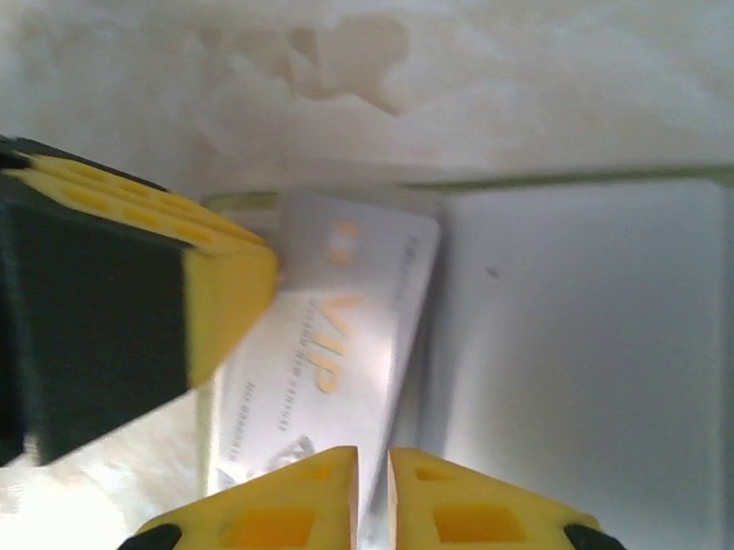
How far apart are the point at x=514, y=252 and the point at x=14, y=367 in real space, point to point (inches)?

About 4.4 inches.

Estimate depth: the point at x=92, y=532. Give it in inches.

About 7.6 inches.

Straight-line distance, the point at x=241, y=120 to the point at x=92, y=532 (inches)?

About 6.5 inches.

